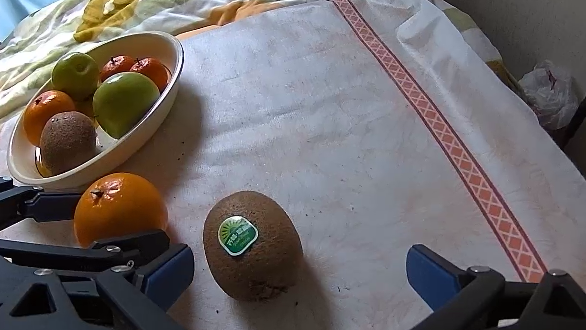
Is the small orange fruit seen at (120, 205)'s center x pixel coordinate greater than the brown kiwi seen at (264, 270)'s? no
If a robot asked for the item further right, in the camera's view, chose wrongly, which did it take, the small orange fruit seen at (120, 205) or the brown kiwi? the small orange fruit
